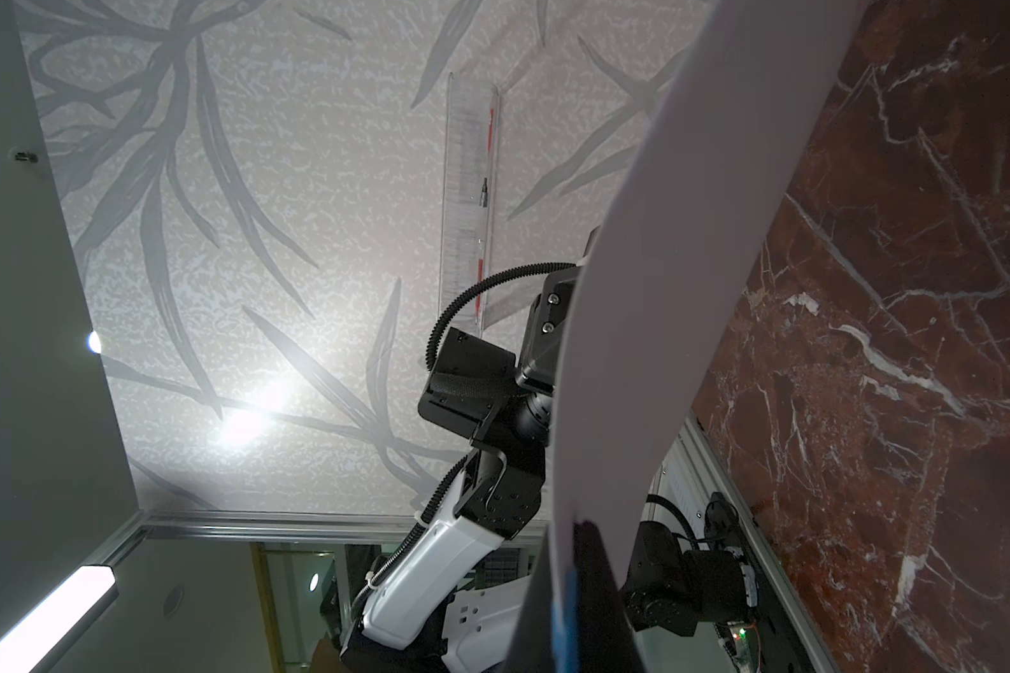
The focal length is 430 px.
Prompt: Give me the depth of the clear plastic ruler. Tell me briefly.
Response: Roughly 55.8 cm from the viewpoint.

